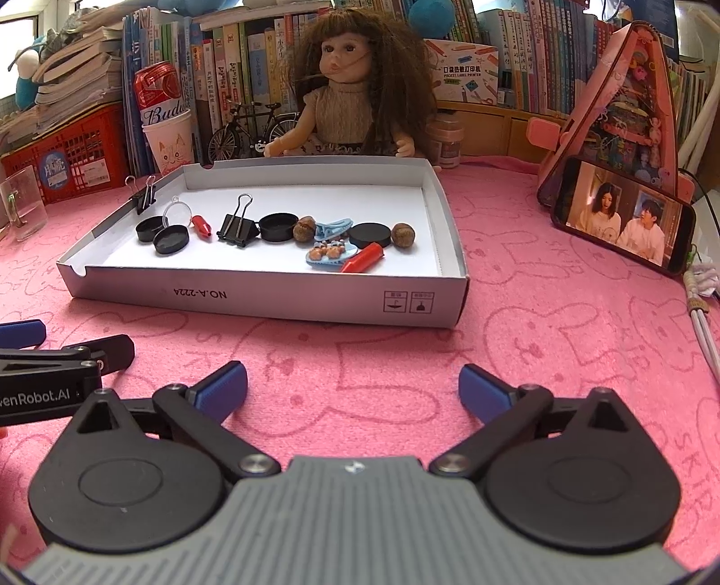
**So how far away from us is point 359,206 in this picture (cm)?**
31.5 cm.

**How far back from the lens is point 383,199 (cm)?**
32.7 cm.

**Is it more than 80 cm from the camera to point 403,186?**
No.

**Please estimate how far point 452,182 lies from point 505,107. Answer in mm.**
184 mm.

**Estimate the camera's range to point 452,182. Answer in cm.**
38.5 cm.

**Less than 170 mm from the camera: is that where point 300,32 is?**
No.

